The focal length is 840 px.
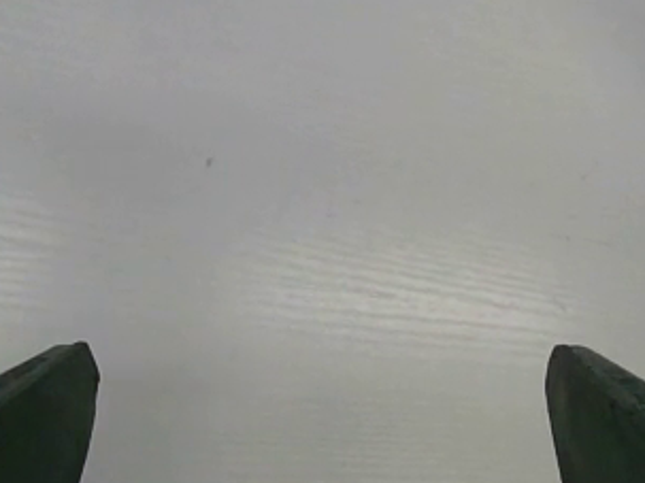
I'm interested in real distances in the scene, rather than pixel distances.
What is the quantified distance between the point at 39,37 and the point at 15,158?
3.9 cm

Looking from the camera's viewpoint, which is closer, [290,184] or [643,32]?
[290,184]

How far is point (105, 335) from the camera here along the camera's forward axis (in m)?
0.263

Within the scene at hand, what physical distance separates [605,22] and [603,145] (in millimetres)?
51

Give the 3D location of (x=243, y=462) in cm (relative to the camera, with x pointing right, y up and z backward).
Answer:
(-2.6, -7.3, -27.3)

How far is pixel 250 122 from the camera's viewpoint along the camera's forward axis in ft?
0.936

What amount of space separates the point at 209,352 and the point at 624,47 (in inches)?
8.24

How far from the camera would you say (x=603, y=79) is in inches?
13.17

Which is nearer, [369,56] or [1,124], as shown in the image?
[1,124]

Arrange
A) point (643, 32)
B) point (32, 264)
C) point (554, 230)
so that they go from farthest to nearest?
point (643, 32) > point (554, 230) > point (32, 264)

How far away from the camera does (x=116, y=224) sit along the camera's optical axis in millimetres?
268

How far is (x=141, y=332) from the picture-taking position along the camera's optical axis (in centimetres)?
26.7

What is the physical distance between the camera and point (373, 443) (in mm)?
288

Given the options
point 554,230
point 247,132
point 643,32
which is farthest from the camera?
point 643,32

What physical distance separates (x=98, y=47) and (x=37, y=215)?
0.058 metres

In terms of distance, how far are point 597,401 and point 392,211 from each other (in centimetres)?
18.1

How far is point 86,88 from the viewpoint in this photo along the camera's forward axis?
0.269 metres

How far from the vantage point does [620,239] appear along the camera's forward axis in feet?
1.083

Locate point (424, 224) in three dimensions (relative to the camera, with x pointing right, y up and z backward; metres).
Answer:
(0.037, 0.006, -0.302)

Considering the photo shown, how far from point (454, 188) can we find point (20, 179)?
15.0 cm

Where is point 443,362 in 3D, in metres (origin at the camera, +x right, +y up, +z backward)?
(0.044, -0.044, -0.300)

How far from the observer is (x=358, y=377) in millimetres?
289
